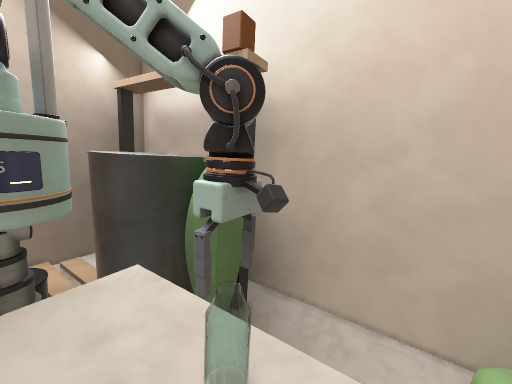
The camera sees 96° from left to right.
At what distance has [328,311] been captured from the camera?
1438mm

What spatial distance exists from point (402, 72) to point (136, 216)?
143.5 centimetres

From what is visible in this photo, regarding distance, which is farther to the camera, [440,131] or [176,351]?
[440,131]

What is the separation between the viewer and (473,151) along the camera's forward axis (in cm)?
99.8

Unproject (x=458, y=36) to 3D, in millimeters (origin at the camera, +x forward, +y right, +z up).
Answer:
(986, 863, 663)

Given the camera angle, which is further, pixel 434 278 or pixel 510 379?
pixel 434 278

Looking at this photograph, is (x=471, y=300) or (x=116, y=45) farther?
(x=116, y=45)

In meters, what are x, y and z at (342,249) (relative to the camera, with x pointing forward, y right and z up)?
(1.351, 0.505, -0.336)

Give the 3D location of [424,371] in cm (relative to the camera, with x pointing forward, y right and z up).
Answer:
(106.7, 77.7, -82.8)

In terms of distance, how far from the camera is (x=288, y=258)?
1.555 m

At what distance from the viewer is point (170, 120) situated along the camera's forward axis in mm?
2070

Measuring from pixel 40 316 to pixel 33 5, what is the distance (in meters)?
0.784

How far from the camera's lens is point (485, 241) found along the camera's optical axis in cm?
100.7

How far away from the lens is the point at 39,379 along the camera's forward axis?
34.4cm

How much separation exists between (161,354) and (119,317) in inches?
5.75

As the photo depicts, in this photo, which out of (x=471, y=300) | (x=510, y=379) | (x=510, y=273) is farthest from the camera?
(x=471, y=300)

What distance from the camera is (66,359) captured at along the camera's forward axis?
0.378 m

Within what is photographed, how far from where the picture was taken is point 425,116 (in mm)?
1076

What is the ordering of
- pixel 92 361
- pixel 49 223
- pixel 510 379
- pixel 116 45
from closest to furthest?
pixel 92 361
pixel 510 379
pixel 49 223
pixel 116 45

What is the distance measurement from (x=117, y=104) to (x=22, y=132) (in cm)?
182.8

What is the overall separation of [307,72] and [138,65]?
5.593 feet

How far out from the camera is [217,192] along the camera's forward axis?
0.847ft

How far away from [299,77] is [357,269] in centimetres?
117.2
